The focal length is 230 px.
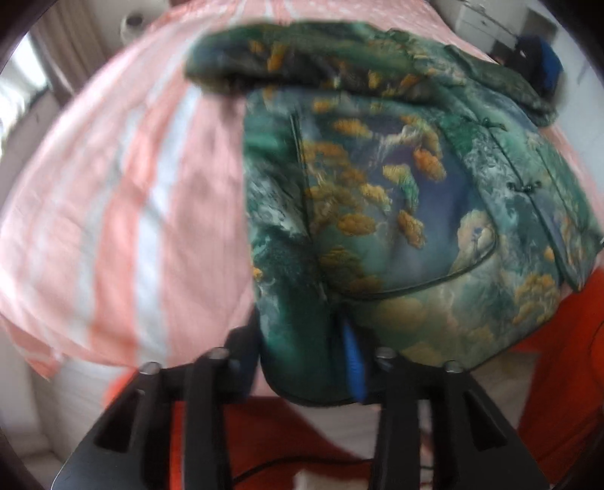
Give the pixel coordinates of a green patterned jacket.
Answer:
(396, 211)

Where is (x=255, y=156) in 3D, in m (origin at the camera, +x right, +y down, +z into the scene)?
(-0.028, -0.060, 0.140)

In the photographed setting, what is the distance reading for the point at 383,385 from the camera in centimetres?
6.2

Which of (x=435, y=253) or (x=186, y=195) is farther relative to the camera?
(x=186, y=195)

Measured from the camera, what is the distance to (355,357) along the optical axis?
0.076m

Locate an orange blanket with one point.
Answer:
[558,361]

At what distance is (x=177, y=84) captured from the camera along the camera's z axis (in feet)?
0.796

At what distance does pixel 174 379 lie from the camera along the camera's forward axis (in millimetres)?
65

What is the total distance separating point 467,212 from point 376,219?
76 millimetres

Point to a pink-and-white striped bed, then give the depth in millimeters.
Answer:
(125, 211), 163 millimeters

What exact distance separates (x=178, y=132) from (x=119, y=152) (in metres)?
0.085

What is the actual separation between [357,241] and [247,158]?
0.283 feet

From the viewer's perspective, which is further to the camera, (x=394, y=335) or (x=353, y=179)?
(x=353, y=179)

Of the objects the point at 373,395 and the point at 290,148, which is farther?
the point at 290,148

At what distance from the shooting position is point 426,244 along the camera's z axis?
0.130m

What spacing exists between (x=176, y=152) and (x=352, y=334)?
0.690 feet

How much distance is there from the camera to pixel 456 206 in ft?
0.450

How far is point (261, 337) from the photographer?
0.093 meters

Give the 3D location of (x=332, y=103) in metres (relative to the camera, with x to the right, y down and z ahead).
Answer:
(0.027, -0.122, 0.165)

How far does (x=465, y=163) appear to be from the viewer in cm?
15.0
